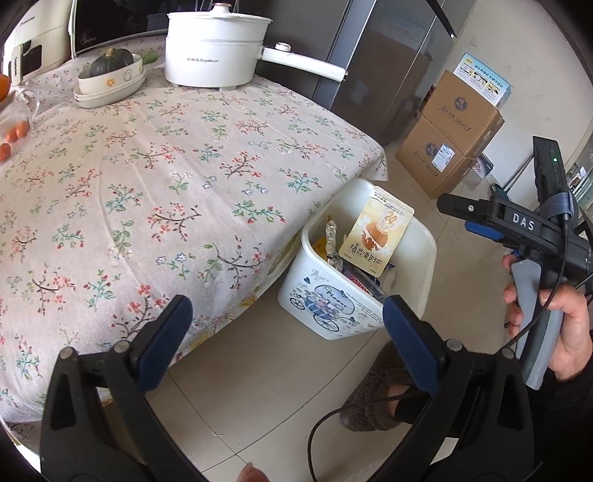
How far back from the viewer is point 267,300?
1.654ft

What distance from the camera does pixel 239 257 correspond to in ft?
0.684

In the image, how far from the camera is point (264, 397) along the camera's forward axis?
0.381 m

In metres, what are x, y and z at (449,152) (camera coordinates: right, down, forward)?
(0.768, -0.380, 0.824)

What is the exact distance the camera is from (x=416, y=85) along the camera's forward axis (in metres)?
0.769

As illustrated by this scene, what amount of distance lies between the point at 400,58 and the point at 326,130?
1.737 feet

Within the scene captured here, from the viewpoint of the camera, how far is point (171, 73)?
1.143 feet

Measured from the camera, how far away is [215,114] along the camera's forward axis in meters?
0.339

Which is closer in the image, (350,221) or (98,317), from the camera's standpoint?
(98,317)

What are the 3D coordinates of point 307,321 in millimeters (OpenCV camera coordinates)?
(44, 188, 461)

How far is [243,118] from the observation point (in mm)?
351

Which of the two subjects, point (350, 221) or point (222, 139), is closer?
point (222, 139)

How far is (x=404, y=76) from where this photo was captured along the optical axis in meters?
0.650

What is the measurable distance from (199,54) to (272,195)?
0.339 metres

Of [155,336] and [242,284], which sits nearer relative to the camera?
[155,336]

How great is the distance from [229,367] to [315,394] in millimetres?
197

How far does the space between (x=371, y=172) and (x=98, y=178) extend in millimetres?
479

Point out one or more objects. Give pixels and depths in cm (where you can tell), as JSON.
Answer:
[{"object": "white appliance", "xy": [33, 40]}, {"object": "white lidded pot", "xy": [214, 48], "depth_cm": 30.9}, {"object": "dark green squash", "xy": [111, 60]}, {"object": "desk", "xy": [166, 177], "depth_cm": 23.7}, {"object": "black microwave", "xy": [111, 22]}, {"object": "cream dish", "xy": [111, 79]}]
